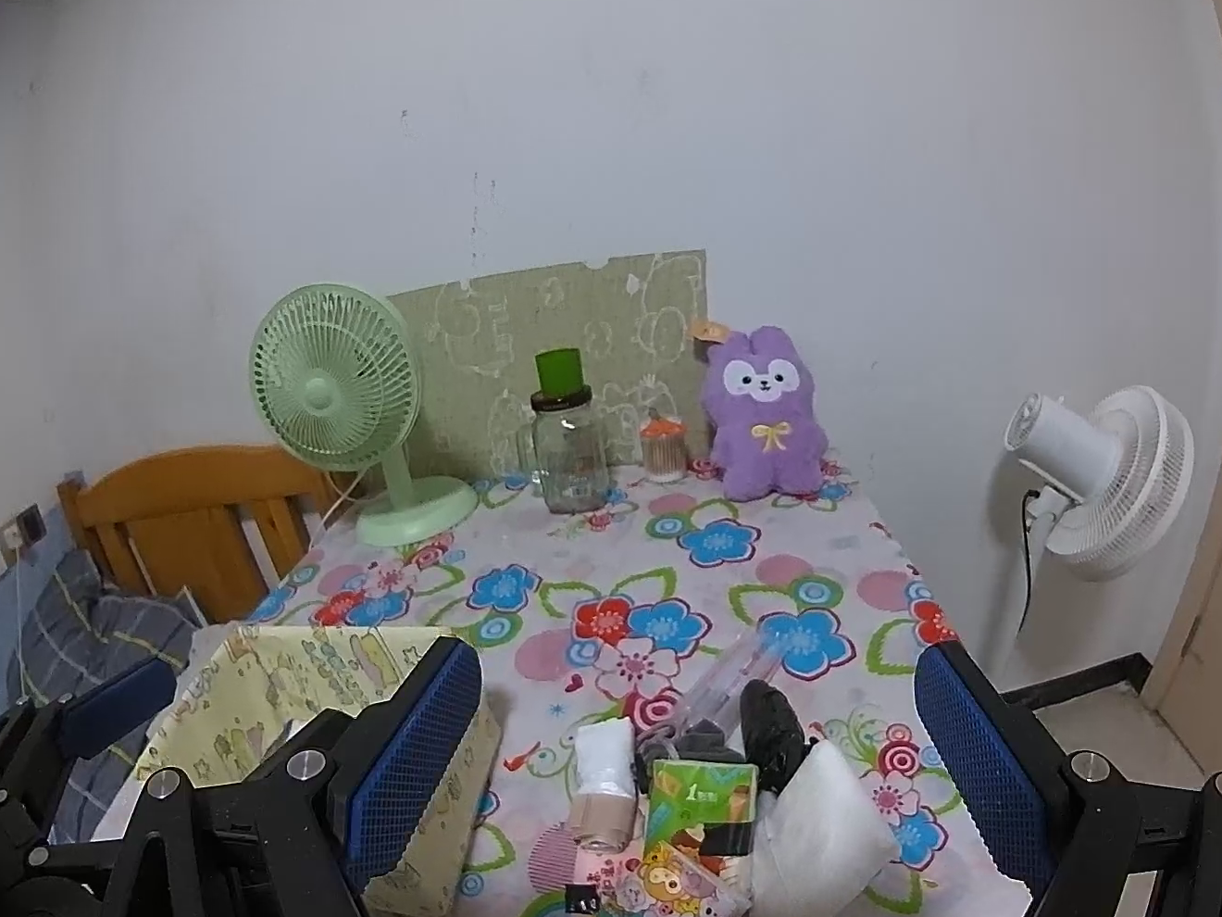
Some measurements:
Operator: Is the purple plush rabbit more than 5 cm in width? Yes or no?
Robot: yes
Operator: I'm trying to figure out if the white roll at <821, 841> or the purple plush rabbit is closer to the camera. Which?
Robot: the white roll
